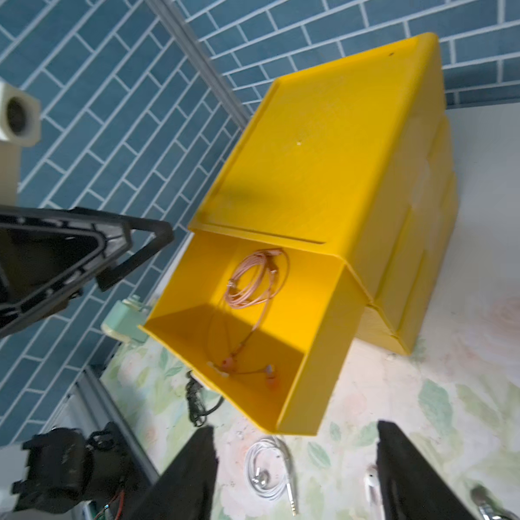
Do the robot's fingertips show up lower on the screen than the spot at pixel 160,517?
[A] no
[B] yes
A
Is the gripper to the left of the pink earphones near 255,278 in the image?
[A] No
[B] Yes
A
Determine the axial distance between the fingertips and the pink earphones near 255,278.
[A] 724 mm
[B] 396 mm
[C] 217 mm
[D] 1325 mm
C
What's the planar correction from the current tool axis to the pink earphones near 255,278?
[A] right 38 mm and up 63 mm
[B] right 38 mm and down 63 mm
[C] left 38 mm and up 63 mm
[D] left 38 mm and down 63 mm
D
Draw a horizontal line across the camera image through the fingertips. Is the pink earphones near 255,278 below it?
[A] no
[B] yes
A
